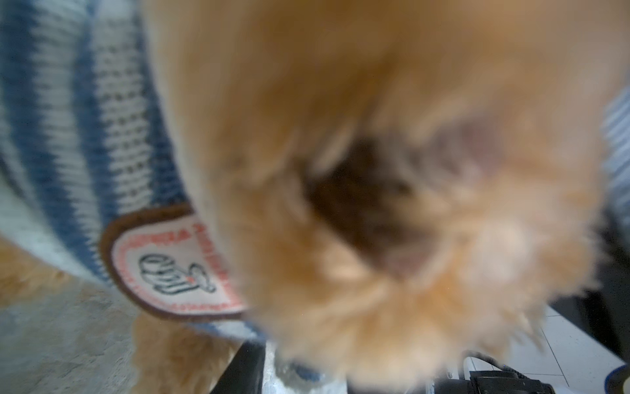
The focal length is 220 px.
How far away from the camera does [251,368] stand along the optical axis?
0.07 meters

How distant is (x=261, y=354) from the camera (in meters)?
0.09

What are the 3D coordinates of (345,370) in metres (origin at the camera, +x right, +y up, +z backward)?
(0.010, -0.036, -0.052)

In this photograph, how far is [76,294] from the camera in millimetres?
136

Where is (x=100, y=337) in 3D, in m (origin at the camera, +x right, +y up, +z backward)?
(-0.127, -0.074, -0.137)

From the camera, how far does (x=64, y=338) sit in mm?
126

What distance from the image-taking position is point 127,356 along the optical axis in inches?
5.58

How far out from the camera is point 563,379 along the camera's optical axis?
486mm

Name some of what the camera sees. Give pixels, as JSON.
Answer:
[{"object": "shirt", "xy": [85, 136]}]

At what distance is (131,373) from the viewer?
14.0 centimetres

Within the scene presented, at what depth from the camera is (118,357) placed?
139 millimetres
